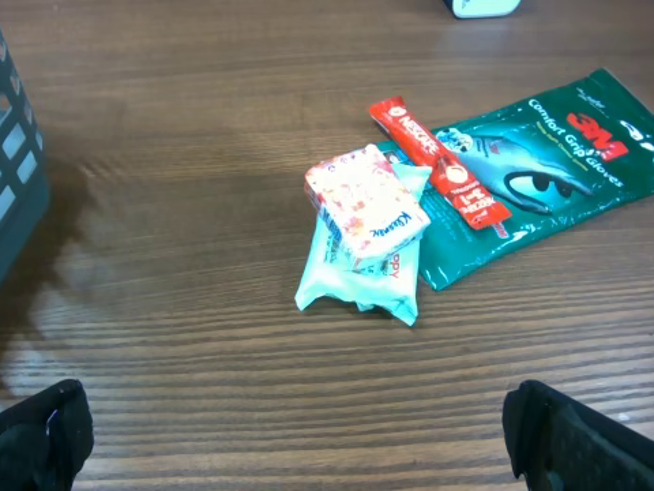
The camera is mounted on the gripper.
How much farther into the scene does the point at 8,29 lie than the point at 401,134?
7.1cm.
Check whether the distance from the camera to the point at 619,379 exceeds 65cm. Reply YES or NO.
NO.
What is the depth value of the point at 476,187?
34.3cm.
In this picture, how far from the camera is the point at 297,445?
25.3cm.
